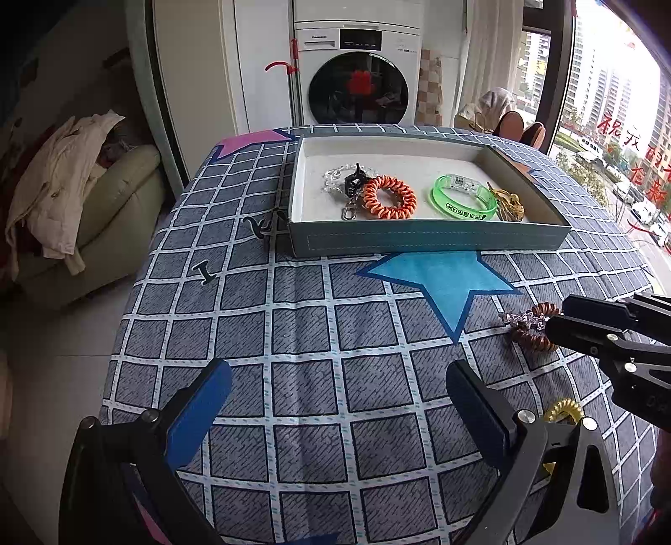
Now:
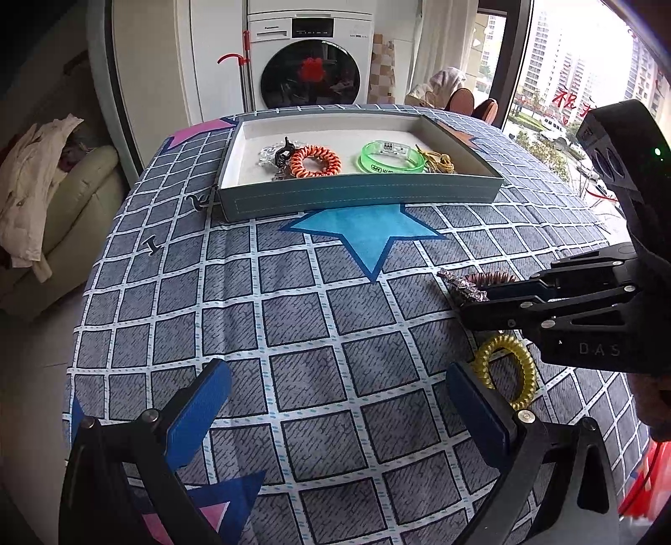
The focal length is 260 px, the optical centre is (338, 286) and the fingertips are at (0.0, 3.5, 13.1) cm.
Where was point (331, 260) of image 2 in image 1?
[413, 315]
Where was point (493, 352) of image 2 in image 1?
[556, 416]
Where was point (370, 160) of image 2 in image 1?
[443, 196]
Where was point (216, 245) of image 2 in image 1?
[284, 285]
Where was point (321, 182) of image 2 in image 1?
[402, 225]
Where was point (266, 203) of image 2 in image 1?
[342, 243]
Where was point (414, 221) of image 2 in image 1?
[490, 273]
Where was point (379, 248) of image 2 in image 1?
[460, 304]
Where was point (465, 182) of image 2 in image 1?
[538, 231]
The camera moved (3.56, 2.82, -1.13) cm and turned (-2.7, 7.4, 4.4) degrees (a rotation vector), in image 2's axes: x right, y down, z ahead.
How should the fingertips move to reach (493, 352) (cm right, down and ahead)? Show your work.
In image 1: (556, 416)
Lens distortion: too large to triangulate
Depth ≈ 14.9 cm
Right of the camera ≈ 10.5 cm
Down from the camera ≈ 4.4 cm
From the fingertips = (right, down, depth) - fingertips = (10.5, 4.4, 14.9) - (0.0, 3.5, 13.1) = (10.5, 0.9, 1.8) cm
If I closed now, would that point be between the fingertips? no
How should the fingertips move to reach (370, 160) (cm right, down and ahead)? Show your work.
In image 1: (443, 196)
Lens distortion: too large to triangulate
Depth ≈ 25.3 cm
Right of the camera ≈ 3.5 cm
Down from the camera ≈ -13.6 cm
From the fingertips = (right, down, depth) - fingertips = (3.5, -13.6, 25.3) - (0.0, 3.5, 13.1) = (3.5, -17.1, 12.2) cm
If I closed now, would that point be between the fingertips? no
